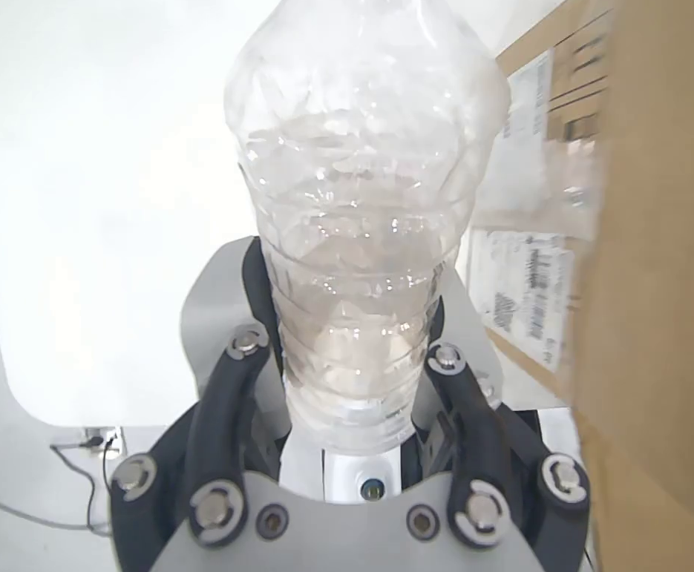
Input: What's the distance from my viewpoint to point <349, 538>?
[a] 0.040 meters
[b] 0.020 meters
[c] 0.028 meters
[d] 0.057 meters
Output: [d]
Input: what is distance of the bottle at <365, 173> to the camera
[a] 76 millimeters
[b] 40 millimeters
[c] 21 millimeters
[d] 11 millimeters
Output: [a]
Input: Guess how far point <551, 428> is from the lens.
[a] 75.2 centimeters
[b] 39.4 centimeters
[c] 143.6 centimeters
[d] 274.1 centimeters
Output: [a]
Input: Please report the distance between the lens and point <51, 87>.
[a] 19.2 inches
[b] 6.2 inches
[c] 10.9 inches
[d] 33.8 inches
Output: [c]
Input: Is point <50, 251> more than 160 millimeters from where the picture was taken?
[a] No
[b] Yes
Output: [b]
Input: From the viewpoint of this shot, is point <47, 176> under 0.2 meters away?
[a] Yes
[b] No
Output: [b]
